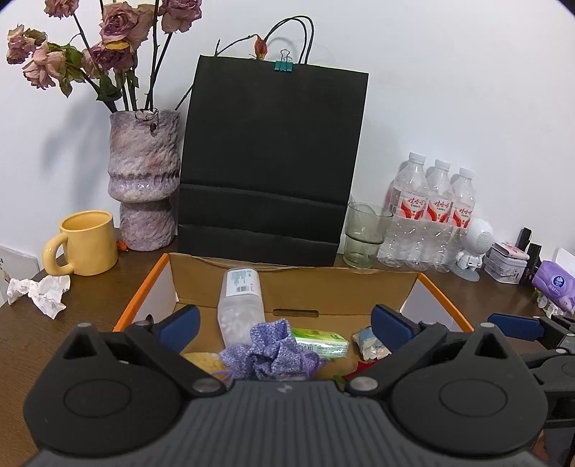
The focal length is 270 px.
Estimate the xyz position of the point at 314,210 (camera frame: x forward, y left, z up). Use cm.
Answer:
(39.1, -4.1, 4.5)

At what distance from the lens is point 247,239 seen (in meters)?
0.407

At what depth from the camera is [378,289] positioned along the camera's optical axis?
1.090ft

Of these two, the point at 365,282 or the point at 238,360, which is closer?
the point at 238,360

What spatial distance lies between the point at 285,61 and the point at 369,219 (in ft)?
0.945

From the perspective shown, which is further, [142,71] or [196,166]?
[142,71]

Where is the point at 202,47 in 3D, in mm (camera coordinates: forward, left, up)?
(384, 156, 359)

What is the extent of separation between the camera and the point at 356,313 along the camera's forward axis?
0.345 m

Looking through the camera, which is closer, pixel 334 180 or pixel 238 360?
pixel 238 360

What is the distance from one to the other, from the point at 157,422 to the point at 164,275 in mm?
254

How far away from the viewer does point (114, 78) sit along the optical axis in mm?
326

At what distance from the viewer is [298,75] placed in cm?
32.8

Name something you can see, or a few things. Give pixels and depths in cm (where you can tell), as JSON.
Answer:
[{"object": "crumpled tissue", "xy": [40, 293]}, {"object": "cardboard box", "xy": [359, 291], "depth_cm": 33.0}]

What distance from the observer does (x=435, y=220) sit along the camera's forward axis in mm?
459

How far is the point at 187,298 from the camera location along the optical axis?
31.3 centimetres

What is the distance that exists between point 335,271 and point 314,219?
108 mm

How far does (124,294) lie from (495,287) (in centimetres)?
71.3

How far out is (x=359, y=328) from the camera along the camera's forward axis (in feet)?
1.056
